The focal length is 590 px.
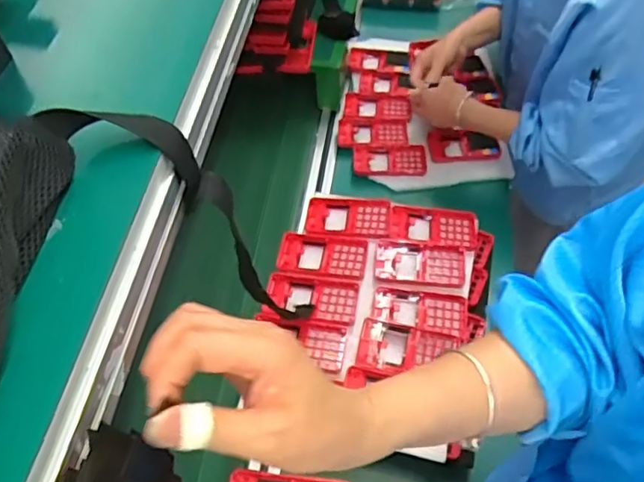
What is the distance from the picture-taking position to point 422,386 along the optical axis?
375 mm

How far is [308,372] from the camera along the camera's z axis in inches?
12.65

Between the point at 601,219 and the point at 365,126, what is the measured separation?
2.269 feet

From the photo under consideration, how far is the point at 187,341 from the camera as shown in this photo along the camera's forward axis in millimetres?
301

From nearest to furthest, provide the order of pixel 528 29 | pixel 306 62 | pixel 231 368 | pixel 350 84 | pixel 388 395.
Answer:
pixel 231 368
pixel 388 395
pixel 528 29
pixel 306 62
pixel 350 84

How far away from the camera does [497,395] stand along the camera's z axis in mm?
397

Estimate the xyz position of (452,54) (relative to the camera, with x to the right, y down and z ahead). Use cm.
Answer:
(23.8, -34.1, 105.8)

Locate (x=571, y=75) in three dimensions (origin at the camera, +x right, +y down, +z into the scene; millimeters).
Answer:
(333, -221, 768)

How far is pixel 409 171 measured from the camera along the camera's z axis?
1014mm

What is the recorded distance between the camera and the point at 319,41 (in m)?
1.080

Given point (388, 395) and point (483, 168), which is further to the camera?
point (483, 168)

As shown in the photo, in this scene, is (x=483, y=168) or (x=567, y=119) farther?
(x=483, y=168)

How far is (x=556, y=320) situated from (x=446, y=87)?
66.9cm

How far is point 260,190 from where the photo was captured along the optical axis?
3.596ft

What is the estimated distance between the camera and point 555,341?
1.316ft

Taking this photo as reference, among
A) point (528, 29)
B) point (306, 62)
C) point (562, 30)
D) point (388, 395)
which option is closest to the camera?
point (388, 395)

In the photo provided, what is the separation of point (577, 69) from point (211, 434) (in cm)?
67.8

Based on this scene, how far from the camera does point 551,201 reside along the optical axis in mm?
1079

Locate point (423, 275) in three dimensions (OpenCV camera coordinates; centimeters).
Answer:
(14.1, 4.8, 81.7)

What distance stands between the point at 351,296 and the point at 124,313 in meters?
0.476

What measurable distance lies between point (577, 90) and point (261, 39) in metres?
0.511

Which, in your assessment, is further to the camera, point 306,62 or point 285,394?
point 306,62

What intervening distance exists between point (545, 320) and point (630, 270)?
64mm
